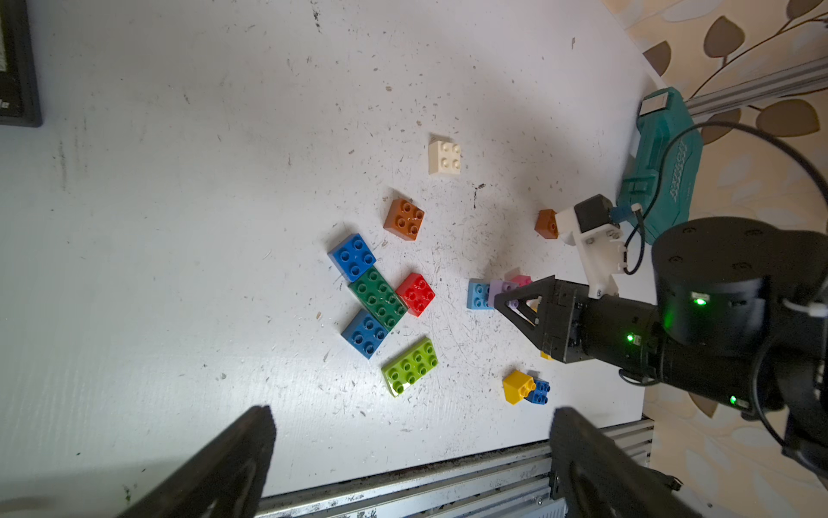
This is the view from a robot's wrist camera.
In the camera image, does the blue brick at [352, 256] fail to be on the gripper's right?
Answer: yes
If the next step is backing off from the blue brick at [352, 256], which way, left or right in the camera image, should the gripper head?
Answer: right
